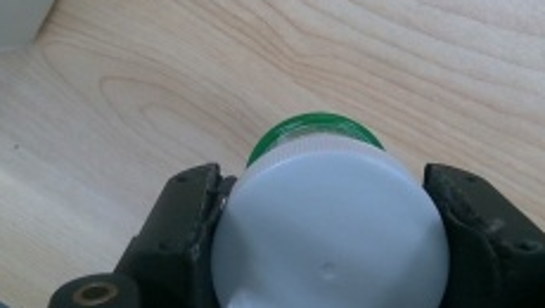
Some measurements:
For the spot at pixel (387, 164) versus the spot at pixel (29, 88), the deeper object is the spot at pixel (29, 88).
From where the picture was taken, the spot at pixel (131, 193) is about 9 inches away.
From the camera's viewpoint, the farther of the spot at pixel (10, 17) and the spot at pixel (321, 178) is the spot at pixel (10, 17).
When the spot at pixel (380, 181) and the spot at pixel (278, 67) are compared by distance to the camera, the closer is the spot at pixel (380, 181).
The distance of the spot at pixel (321, 178) from the spot at pixel (131, 193) is about 7 inches.
A straight line from the spot at pixel (278, 67) to the spot at pixel (10, 17) would be 4 inches long.
